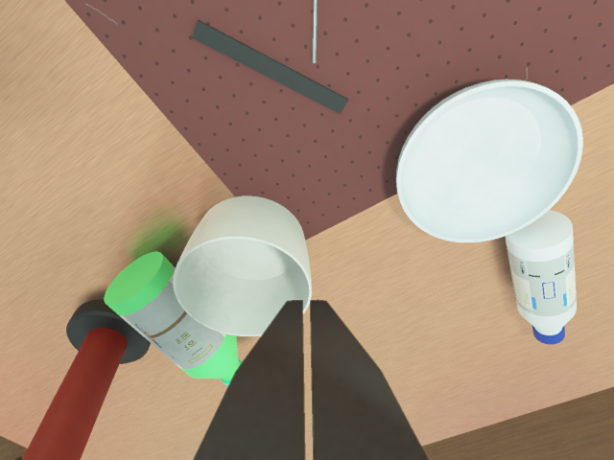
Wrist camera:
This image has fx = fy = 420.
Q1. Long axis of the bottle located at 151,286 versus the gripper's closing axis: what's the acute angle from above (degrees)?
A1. 61 deg

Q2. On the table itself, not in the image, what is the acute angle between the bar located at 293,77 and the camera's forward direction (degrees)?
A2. 63 deg

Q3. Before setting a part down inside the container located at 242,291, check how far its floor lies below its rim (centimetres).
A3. 6.7 centimetres

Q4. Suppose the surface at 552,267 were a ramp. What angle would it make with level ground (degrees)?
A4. 1 deg

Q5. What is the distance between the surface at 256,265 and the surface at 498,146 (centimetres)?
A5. 24.7 centimetres

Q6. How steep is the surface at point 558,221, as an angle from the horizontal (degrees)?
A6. 90 deg

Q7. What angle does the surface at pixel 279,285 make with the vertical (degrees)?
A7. 8 deg

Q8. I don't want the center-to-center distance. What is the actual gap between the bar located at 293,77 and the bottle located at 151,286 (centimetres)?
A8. 19.2 centimetres

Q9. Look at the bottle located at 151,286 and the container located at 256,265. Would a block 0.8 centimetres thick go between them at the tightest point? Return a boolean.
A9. true

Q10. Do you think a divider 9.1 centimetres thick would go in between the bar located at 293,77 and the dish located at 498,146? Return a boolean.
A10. false

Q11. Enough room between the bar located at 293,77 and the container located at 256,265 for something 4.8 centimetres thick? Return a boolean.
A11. true

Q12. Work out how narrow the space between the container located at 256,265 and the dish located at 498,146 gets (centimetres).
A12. 9.0 centimetres

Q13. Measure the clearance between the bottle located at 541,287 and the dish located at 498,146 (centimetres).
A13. 0.5 centimetres

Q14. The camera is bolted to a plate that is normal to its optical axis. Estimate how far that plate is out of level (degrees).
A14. 36 deg

